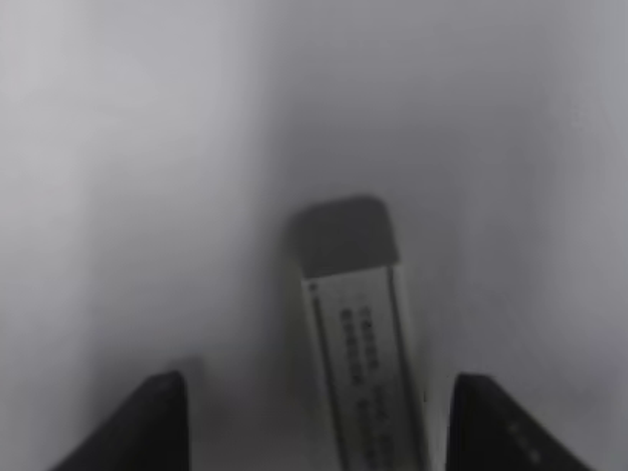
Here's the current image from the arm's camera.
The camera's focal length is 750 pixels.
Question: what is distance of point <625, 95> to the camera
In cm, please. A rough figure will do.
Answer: 12

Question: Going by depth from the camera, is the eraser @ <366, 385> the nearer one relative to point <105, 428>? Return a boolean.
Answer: False

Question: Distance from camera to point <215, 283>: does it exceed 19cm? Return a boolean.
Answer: False

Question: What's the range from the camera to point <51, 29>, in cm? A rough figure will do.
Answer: 11

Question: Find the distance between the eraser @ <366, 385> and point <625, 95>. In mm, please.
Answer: 62

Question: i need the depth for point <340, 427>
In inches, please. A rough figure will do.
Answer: 5

